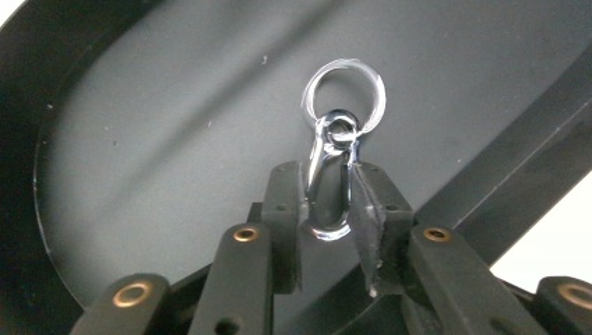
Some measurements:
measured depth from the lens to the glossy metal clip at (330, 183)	9.7 cm.
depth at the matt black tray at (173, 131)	12.0 cm.
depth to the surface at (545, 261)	12.4 cm.
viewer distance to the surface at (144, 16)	12.1 cm.
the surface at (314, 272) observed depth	9.4 cm.
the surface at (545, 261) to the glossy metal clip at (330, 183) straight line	10.2 cm.
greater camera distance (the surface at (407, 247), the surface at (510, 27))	The surface at (510, 27).
